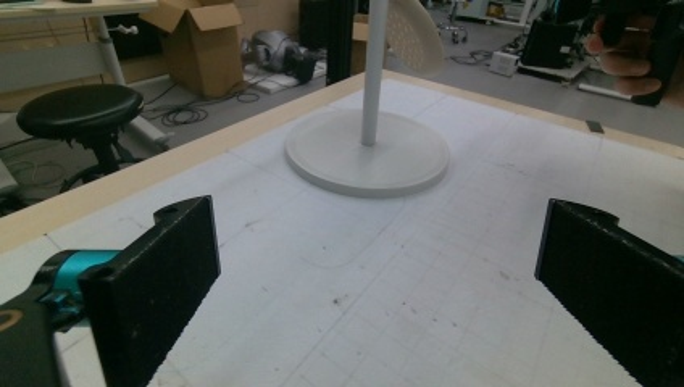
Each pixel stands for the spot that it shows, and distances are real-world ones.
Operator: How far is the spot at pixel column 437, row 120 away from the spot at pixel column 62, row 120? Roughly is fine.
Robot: 0.95 m
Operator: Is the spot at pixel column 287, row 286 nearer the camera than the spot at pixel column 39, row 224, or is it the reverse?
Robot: the spot at pixel column 287, row 286
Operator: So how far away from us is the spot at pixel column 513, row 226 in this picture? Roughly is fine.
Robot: 0.35 m
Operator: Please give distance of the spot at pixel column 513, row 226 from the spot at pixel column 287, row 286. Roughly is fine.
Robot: 0.23 m
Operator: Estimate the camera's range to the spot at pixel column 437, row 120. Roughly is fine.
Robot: 0.55 m
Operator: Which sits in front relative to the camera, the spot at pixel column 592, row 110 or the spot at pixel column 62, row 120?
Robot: the spot at pixel column 62, row 120
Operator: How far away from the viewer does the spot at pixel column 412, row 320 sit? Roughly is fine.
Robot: 0.26 m
